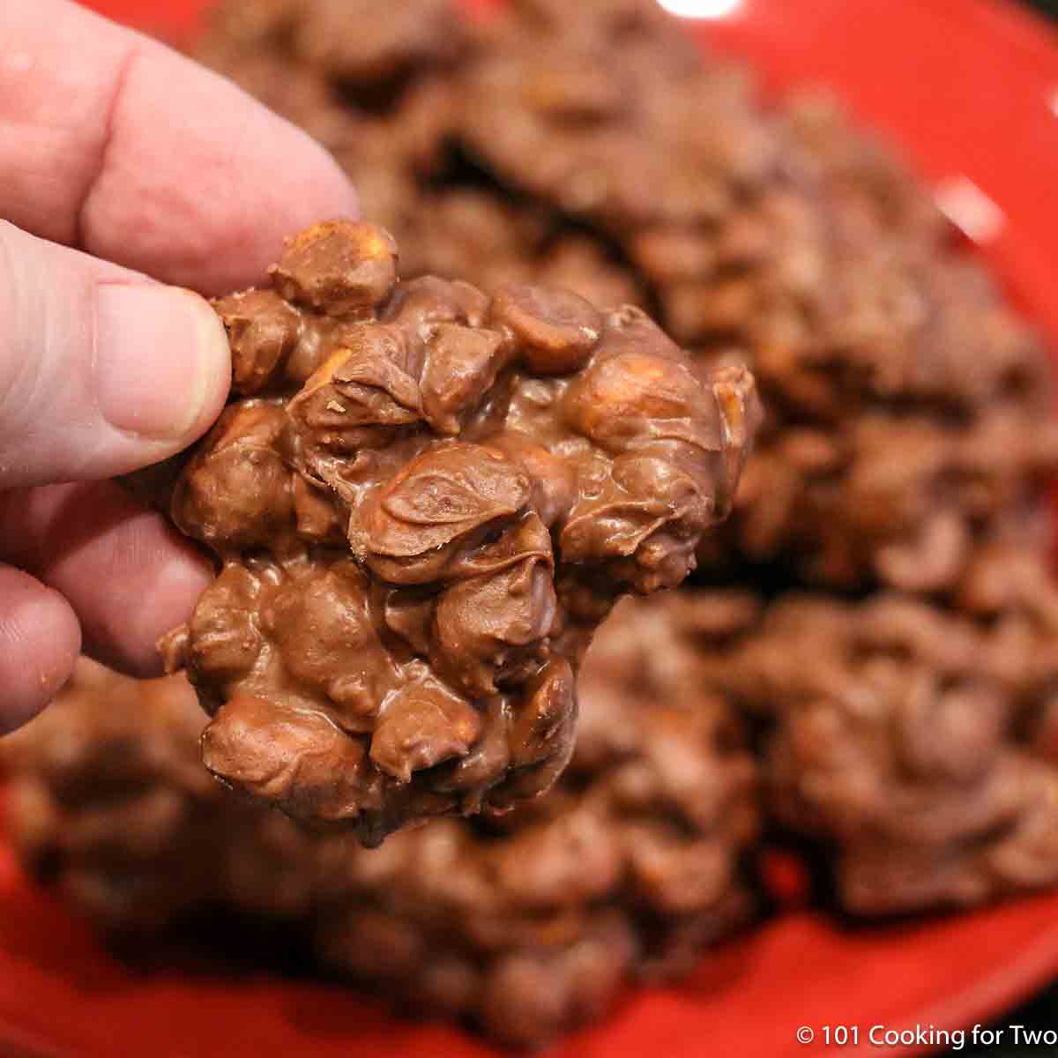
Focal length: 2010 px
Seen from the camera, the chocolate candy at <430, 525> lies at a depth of 17 cm.
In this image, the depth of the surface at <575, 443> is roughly 18 cm.
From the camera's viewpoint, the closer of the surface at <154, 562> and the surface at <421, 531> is the surface at <421, 531>.
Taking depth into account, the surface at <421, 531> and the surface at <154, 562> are 4 cm apart.
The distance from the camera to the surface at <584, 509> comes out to 18 cm.
